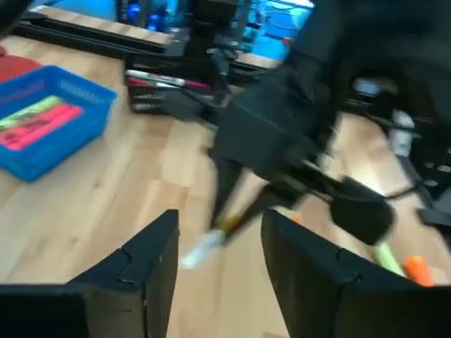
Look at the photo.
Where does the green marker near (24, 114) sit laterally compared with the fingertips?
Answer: 8.6 in left
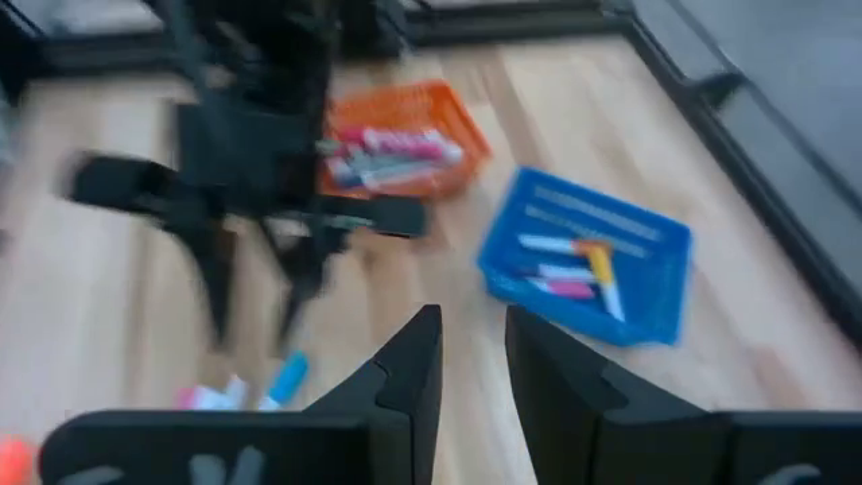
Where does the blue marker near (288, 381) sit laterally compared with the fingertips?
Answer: 4.6 in left
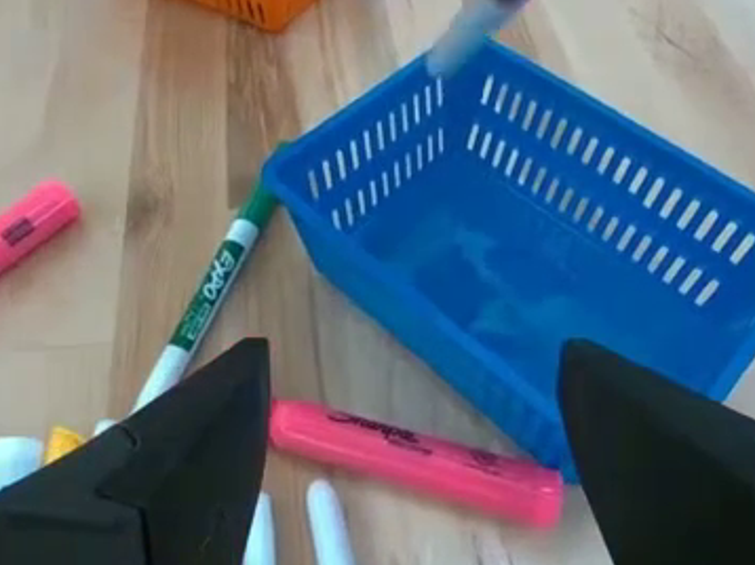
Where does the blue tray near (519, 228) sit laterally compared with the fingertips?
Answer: 2.4 in right
